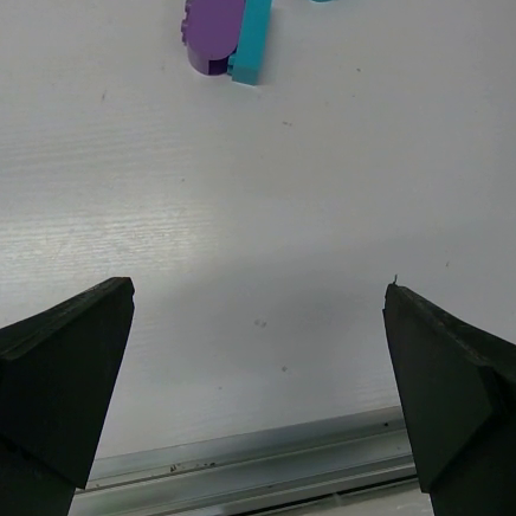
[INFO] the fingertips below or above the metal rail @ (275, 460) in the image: above
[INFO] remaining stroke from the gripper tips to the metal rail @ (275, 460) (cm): 1.5
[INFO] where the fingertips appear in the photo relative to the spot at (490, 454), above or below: above
